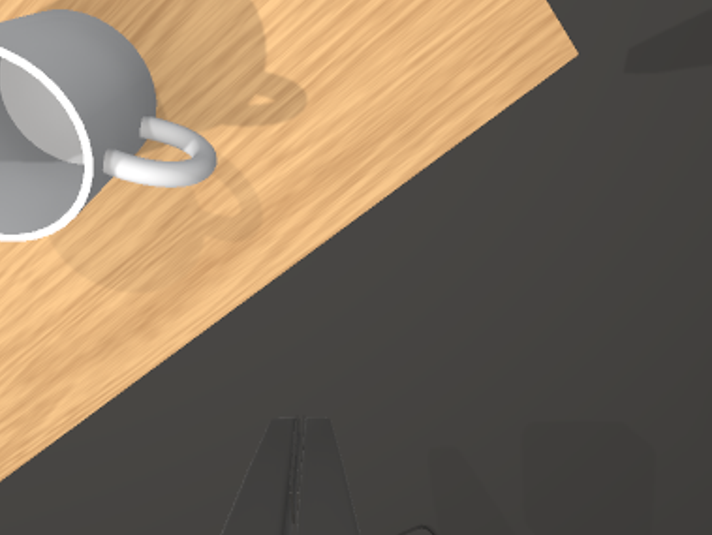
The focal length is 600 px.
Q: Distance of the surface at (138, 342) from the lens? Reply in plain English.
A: The surface at (138, 342) sits about 13.5 inches away.
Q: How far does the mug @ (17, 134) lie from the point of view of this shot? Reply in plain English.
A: 10.8 inches, roughly.
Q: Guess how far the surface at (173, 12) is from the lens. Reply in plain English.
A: Roughly 10.1 inches.
